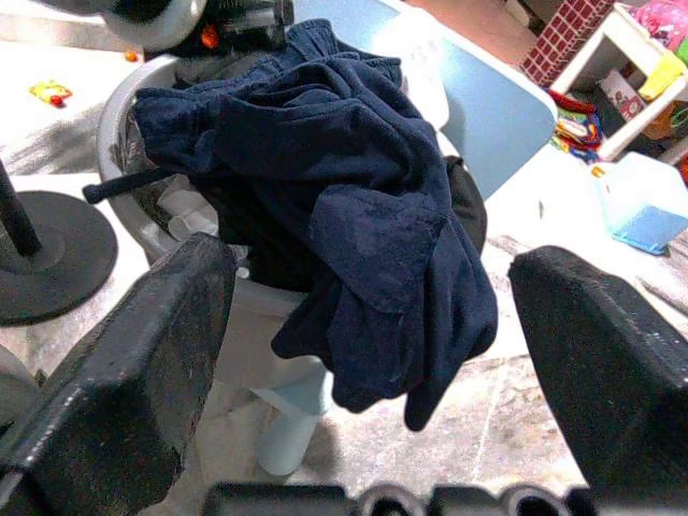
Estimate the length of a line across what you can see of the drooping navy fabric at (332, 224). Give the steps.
Actual size ~ 26.4 cm
Edges: (252, 68), (431, 415)
Size in the image = sqrt((431 - 252)**2 + (415 - 68)**2) = 390 px
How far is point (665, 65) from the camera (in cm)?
152.2
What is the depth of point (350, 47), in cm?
40.5
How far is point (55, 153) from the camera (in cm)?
100.7
